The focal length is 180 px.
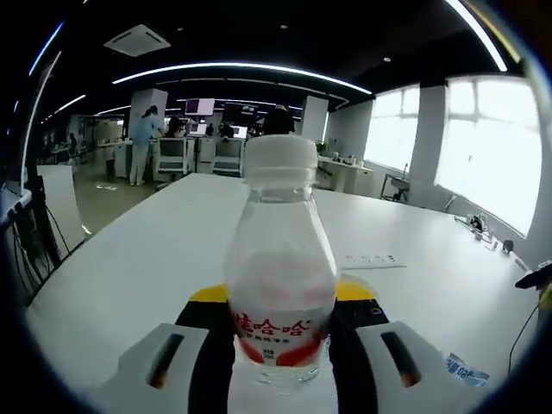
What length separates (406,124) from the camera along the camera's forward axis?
2556 millimetres

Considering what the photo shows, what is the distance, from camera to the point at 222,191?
649 mm

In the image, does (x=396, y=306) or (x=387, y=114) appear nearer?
(x=396, y=306)

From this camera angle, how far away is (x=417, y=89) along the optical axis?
211.7 centimetres

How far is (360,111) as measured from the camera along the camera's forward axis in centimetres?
415.1

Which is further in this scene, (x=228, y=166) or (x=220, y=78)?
(x=220, y=78)

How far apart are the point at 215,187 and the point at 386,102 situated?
13.728ft

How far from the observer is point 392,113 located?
2923mm

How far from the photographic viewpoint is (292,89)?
192.28 inches

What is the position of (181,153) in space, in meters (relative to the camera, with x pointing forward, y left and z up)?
(2.233, 1.440, 0.740)

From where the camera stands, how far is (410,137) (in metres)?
2.49

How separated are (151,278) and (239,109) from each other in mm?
3290

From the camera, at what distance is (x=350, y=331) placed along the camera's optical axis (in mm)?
54

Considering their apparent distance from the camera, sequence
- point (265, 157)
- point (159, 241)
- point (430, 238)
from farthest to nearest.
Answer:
point (430, 238), point (159, 241), point (265, 157)

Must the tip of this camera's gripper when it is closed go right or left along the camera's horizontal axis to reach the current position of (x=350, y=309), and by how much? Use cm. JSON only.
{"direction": "right", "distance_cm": 3.4}

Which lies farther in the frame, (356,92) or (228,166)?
(356,92)

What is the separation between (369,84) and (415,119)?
1.69m

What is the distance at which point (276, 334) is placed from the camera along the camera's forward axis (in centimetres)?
6.3

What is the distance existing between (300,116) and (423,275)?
5.91m

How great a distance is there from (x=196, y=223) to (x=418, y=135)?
128.78 inches

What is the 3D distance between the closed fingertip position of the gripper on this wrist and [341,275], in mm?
234

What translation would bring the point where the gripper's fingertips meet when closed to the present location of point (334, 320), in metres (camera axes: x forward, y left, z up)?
(-0.055, -0.026, -0.002)

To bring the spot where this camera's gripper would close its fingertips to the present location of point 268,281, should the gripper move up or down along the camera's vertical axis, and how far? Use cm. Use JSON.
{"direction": "up", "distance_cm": 2.2}

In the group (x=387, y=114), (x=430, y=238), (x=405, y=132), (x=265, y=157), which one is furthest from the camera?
(x=387, y=114)

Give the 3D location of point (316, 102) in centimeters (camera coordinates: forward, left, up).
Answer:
(502.4, -105.7, 324.5)

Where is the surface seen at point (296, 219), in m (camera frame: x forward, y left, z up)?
(0.069, -0.005, -0.006)

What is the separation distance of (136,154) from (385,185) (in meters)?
4.48
